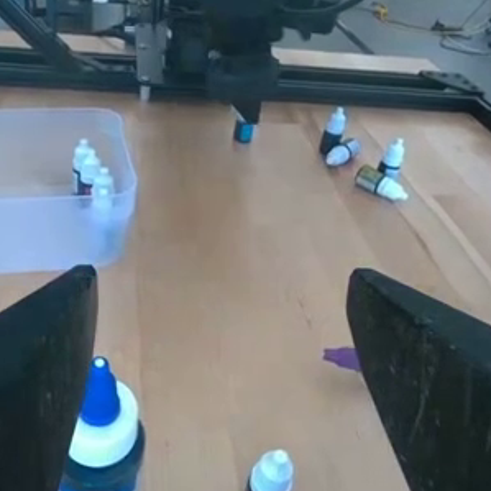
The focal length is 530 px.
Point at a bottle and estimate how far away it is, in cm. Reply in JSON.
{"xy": [278, 463], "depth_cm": 22.8}
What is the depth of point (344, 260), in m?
0.411
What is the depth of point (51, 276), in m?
0.368
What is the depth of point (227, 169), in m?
0.504
